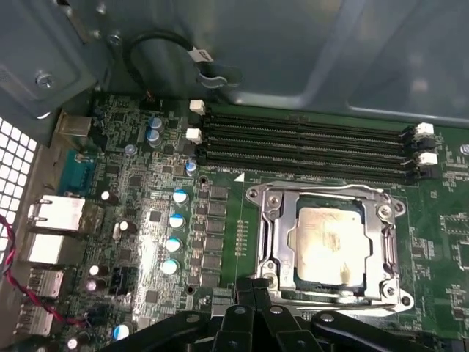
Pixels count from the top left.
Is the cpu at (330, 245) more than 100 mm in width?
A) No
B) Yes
A)
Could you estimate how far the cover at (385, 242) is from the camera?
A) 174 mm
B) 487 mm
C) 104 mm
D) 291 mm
A)
